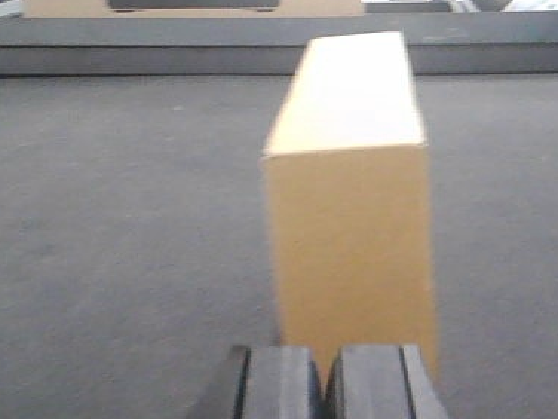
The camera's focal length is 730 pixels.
[request] Who is nearer to the camera, the spot at [180, 395] or the spot at [364, 274]?
[reply] The spot at [364, 274]
[request] Tell me the distance between the camera and the spot at [373, 234]. [m]
[reply] 0.264 m
[request] distance from camera to the spot at [416, 278] (m)?
[reply] 0.269 m
[request] distance camera the spot at [2, 95]
[m]
[reply] 0.983 m
[request] need distance the spot at [373, 234] to the spot at [364, 274]
[m]
[reply] 0.016 m
[request] Who is nearer to the camera, the spot at [453, 277] or the spot at [89, 360]?
[reply] The spot at [89, 360]
[request] how far is the spot at [89, 360] from the spot at [453, 277] in real life
[m]
[reply] 0.228 m
